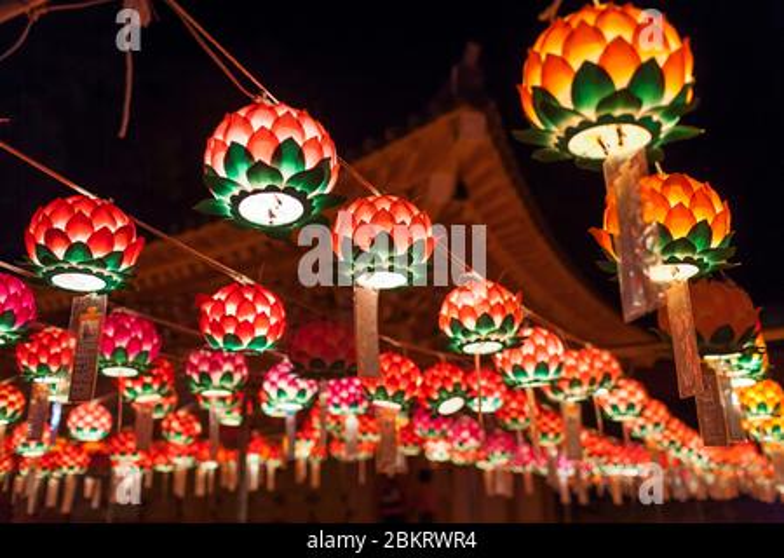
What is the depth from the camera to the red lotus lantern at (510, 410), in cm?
518.8
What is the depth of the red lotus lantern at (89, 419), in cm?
484.4
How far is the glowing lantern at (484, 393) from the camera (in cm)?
444.5
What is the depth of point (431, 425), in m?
5.500
